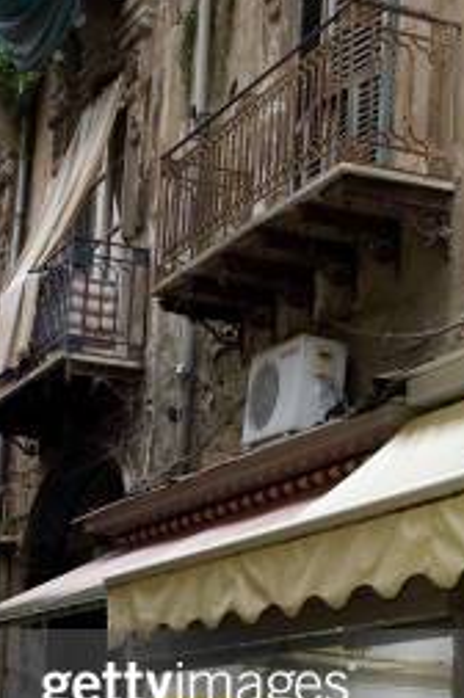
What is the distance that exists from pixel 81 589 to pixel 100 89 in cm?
828

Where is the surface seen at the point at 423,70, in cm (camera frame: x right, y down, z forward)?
(118, -172, 1037)

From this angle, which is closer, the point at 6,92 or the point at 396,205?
the point at 396,205

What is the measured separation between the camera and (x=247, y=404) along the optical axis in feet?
38.3

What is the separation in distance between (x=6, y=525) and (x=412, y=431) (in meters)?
10.2

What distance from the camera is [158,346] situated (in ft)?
46.2

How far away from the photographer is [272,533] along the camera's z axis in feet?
21.1

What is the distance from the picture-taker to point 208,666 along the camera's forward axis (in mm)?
10987

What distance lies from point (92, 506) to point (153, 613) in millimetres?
8353

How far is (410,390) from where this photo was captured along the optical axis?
8.07 meters

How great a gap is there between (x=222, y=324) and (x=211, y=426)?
80 centimetres

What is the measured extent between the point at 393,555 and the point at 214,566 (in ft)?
4.85

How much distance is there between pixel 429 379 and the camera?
26.0 feet

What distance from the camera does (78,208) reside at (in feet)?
50.0

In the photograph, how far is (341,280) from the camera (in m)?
11.0

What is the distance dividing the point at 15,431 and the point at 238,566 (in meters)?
9.74

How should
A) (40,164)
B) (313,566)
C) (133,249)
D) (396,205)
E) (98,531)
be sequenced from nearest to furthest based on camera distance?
1. (313,566)
2. (396,205)
3. (98,531)
4. (133,249)
5. (40,164)

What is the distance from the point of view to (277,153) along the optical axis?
36.3 ft

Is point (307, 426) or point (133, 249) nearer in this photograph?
point (307, 426)

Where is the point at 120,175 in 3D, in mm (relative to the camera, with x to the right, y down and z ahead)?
(-1085, -1681, 16005)

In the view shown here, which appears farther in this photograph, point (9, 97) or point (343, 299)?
point (9, 97)

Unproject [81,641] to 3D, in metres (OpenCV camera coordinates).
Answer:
(-1.27, 2.47, 13.76)

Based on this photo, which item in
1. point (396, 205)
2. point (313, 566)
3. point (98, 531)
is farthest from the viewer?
point (98, 531)
